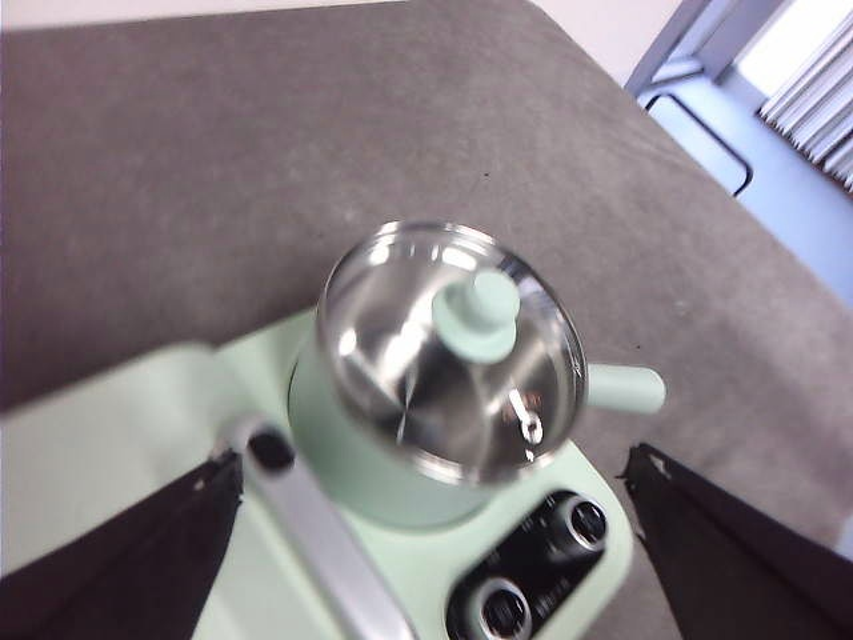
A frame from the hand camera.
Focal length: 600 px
Q: How much farther forward along the gripper's axis is the lid than the fingertips? Roughly is fine. Spell it out.
A: eighteen centimetres
